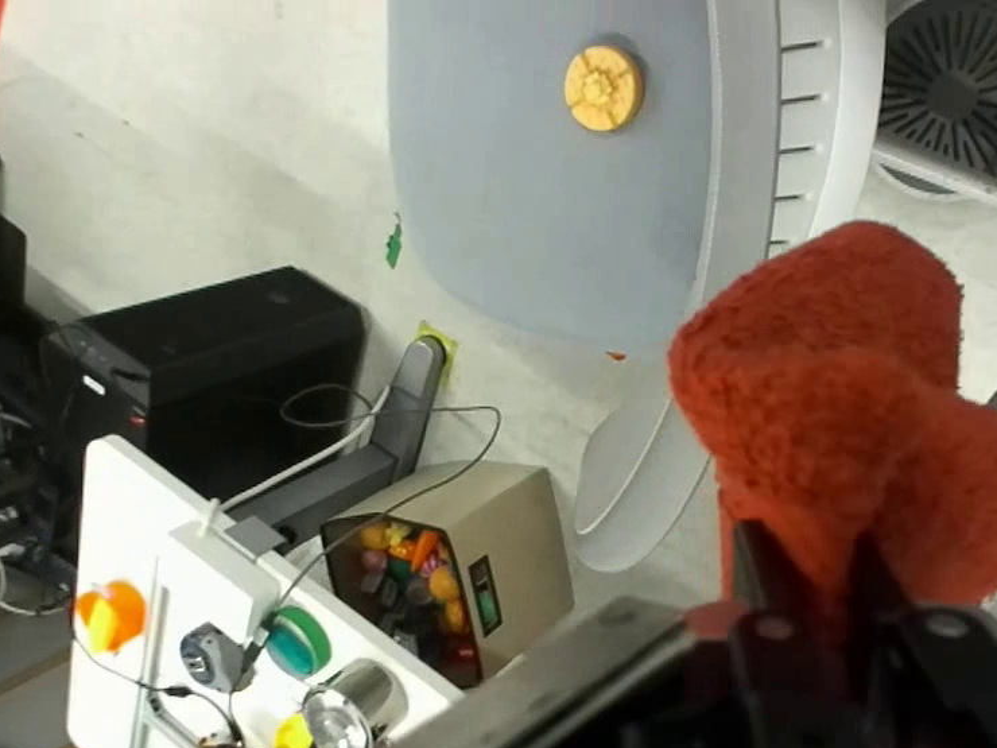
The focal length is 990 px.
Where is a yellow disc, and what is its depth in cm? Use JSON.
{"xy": [602, 88], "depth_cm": 89.9}
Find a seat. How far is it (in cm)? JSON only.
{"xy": [534, 217], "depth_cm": 100.2}
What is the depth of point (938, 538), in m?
0.170
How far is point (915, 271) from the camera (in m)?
0.190
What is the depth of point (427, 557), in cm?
161.2
